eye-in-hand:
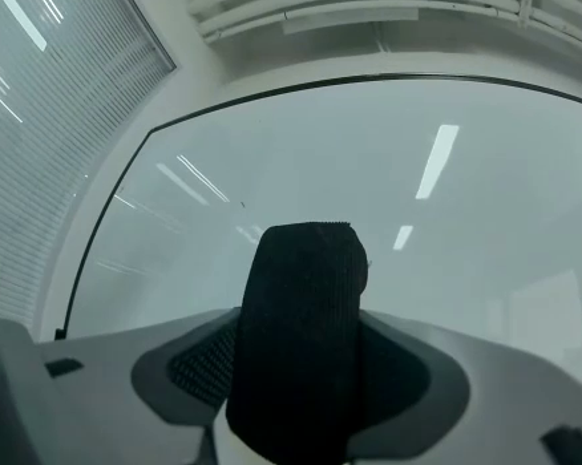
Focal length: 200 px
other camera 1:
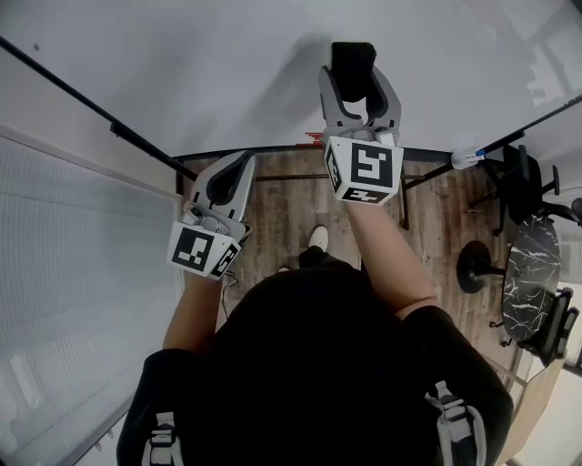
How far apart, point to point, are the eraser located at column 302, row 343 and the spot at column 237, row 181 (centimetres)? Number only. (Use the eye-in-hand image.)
23.8
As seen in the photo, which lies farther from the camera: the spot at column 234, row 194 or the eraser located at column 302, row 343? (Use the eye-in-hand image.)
spot at column 234, row 194
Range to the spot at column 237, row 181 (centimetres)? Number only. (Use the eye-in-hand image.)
27.2
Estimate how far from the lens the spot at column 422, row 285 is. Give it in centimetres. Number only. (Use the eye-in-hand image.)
15.7
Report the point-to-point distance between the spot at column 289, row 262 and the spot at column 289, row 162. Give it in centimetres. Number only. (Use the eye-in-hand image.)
18.8
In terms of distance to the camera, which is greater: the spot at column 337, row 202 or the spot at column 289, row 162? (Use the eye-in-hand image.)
spot at column 289, row 162
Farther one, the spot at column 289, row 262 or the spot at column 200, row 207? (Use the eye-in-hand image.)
spot at column 200, row 207
